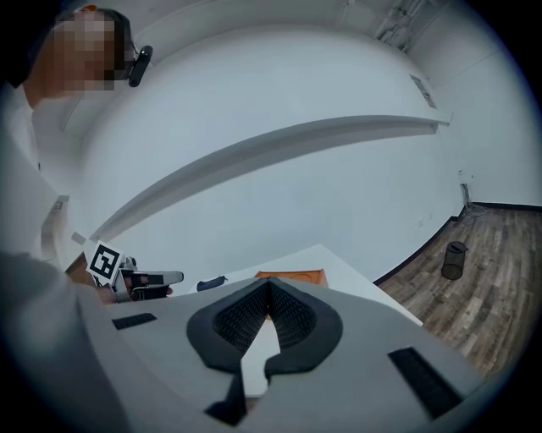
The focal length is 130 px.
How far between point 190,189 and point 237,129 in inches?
21.52

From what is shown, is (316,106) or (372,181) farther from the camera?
(372,181)

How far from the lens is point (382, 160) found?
0.840 m

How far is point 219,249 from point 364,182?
1233mm

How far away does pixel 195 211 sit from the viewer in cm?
88.2

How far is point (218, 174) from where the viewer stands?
86.0 cm

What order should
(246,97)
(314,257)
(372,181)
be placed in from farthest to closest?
(372,181), (246,97), (314,257)

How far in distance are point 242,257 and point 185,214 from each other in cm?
54.9

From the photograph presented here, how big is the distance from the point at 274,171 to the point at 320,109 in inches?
20.66

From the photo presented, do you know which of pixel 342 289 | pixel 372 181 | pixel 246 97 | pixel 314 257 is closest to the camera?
pixel 342 289

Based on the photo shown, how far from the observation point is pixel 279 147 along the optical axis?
0.841 meters

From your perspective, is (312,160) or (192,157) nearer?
(192,157)

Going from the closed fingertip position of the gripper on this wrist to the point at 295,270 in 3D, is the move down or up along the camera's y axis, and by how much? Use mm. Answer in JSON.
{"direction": "down", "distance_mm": 191}

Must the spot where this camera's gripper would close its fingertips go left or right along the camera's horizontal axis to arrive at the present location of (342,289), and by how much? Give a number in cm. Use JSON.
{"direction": "right", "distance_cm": 22.4}

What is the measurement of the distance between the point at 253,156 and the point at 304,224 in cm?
60.1

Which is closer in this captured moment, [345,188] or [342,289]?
[342,289]

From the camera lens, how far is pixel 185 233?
2.937 feet

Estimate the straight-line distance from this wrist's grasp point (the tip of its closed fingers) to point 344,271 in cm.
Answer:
42.7

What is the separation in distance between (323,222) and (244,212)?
0.566 metres

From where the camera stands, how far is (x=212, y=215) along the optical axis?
88.3 centimetres

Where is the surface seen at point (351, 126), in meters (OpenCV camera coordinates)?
(0.660, -0.715, 0.812)

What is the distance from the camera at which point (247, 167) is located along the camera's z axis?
2.806 ft

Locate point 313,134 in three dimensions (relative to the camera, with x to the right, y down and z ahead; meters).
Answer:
(0.320, -0.589, 0.830)

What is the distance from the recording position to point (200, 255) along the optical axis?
0.909m

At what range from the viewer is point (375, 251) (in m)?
0.904

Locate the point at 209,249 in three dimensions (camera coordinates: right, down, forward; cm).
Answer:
(-46.2, 26.3, 90.4)

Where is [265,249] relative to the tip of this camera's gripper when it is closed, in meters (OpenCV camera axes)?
(-0.028, 0.202, 0.793)
